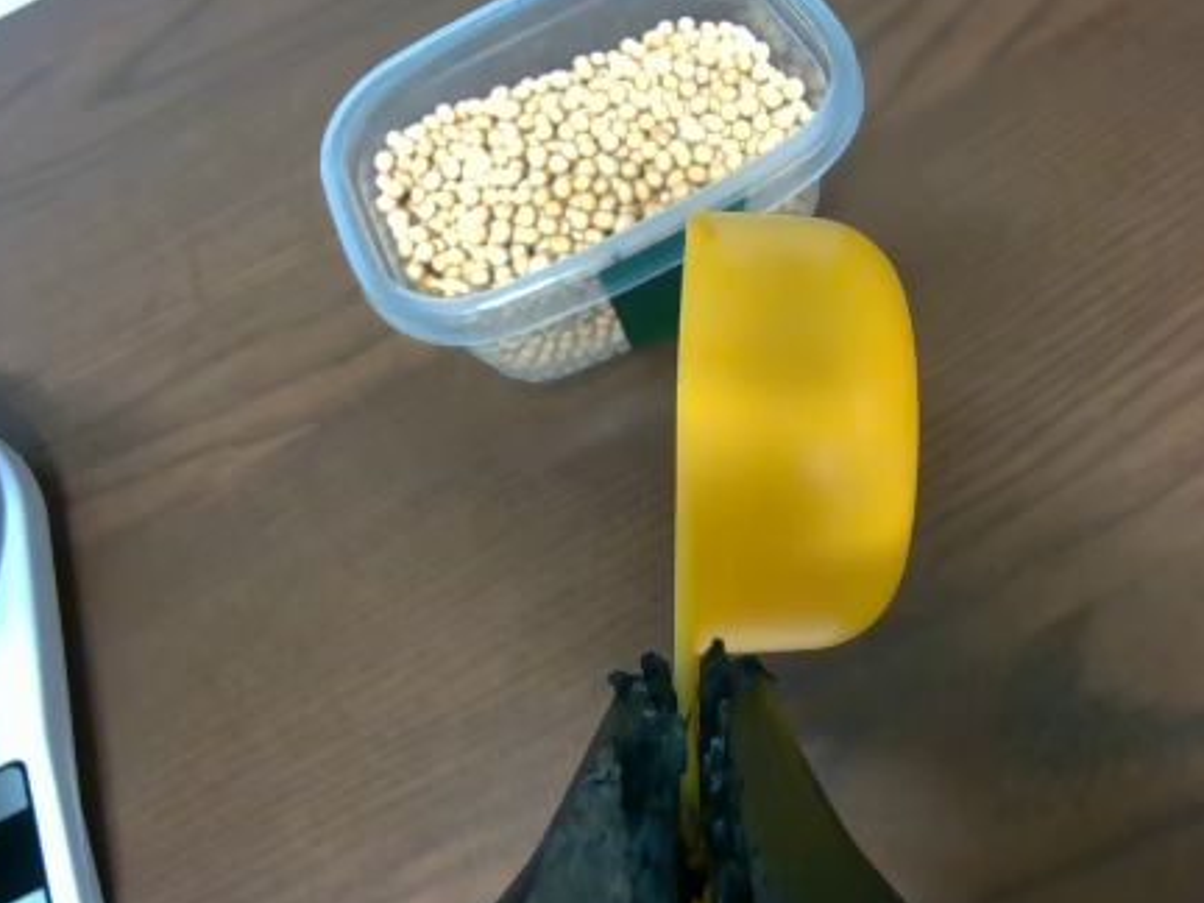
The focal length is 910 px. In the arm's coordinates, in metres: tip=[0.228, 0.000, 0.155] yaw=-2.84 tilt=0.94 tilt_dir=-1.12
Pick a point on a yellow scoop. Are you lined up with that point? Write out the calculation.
Yellow scoop: pixel (795, 436)
Going straight down, the gripper lands at: (788, 859)
Gap right in the image ≈ 0.015 m
Gap up in the image ≈ 0.033 m
Image right, in the arm's axes = (cos(yaw), sin(yaw)) = (cos(-2.84), sin(-2.84)) = (-0.955, -0.297)
Image up, in the arm's axes = (-sin(yaw), cos(yaw)) = (0.297, -0.955)
Move = gap right · image right + gap up · image up = 0.015 · (-0.955, -0.297) + 0.033 · (0.297, -0.955) = (-0.005, -0.036) m
New position = tip + move = (0.228, 0.000) + (-0.005, -0.036) = (0.223, -0.036) m
Length of the move = √((-0.005)² + (-0.036)²) = 0.036 m
Lined up (within 0.02 m)? 0.036 ≥ 0.02, so no
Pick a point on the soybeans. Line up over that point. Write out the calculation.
Soybeans: pixel (581, 140)
Going straight down, the gripper lands at: (788, 859)
Gap right in the image ≈ -0.051 m
Gap up in the image ≈ 0.206 m
Image right, in the arm's axes = (cos(yaw), sin(yaw)) = (cos(-2.84), sin(-2.84)) = (-0.955, -0.297)
Image up, in the arm's axes = (-sin(yaw), cos(yaw)) = (0.297, -0.955)
Move = gap right · image right + gap up · image up = -0.051 · (-0.955, -0.297) + 0.206 · (0.297, -0.955) = (0.110, -0.182) m
New position = tip + move = (0.228, 0.000) + (0.110, -0.182) = (0.338, -0.182) m
Length of the move = √(0.110² + (-0.182)²) = 0.213 m
Lined up before moving (within 0.02 m)? 0.213 ≥ 0.02, so no
